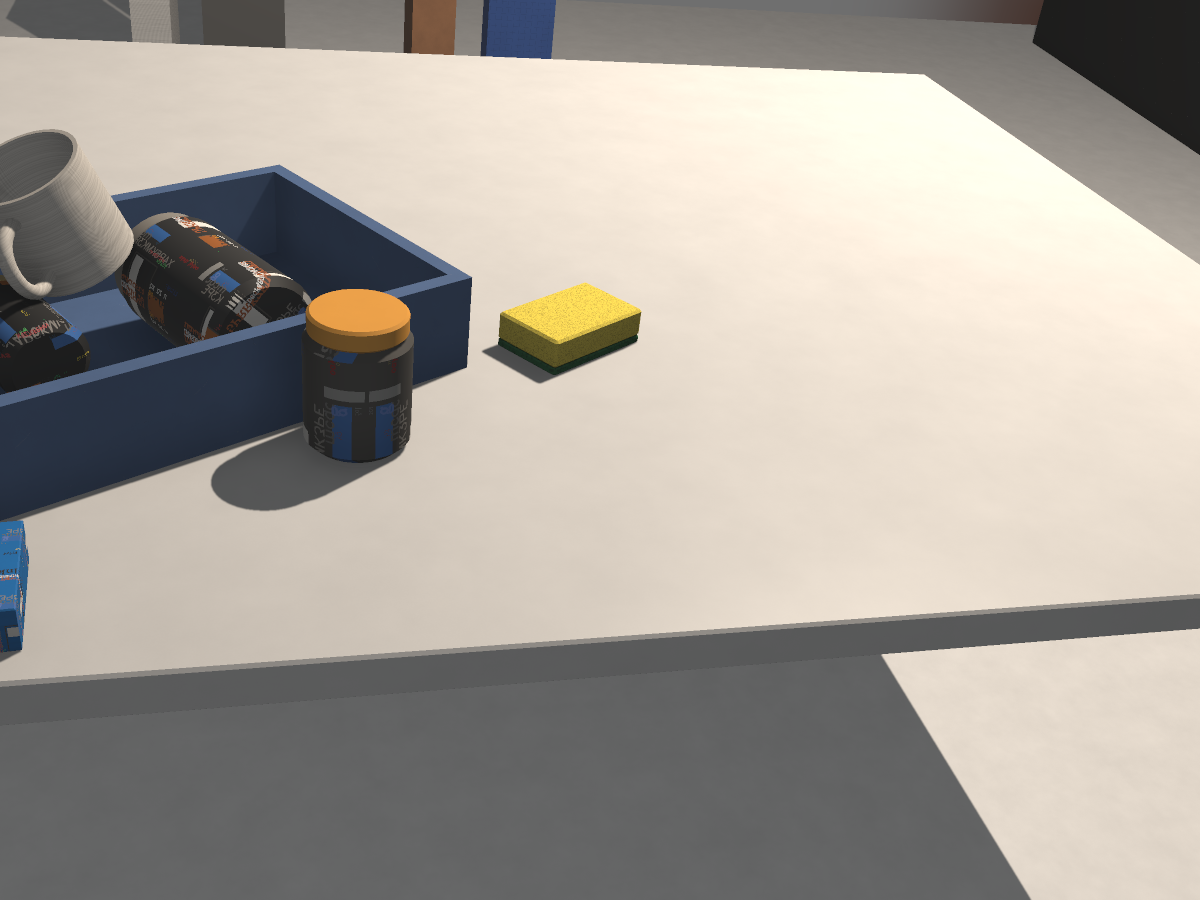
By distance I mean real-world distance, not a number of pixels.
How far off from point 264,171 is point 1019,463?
64.8 centimetres

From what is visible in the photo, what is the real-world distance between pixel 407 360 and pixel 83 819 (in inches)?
38.84

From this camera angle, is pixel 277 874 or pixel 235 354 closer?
pixel 235 354

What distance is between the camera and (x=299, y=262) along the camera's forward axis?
3.608 ft

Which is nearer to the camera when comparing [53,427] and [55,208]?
[53,427]

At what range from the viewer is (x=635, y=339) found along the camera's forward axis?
3.449 feet

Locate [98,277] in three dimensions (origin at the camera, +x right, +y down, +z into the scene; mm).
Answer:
(-347, -119, 901)

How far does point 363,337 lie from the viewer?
810 mm

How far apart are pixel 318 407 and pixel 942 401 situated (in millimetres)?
487

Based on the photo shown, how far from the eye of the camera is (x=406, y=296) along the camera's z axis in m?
0.91

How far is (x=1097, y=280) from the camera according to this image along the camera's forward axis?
1272mm

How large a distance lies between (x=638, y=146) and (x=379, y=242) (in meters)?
0.55

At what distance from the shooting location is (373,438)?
849mm

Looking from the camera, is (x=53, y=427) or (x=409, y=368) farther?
(x=409, y=368)

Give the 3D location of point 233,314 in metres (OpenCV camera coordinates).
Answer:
(-0.246, -0.091, 0.872)

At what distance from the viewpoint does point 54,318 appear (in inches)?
33.72

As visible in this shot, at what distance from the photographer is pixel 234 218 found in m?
1.08
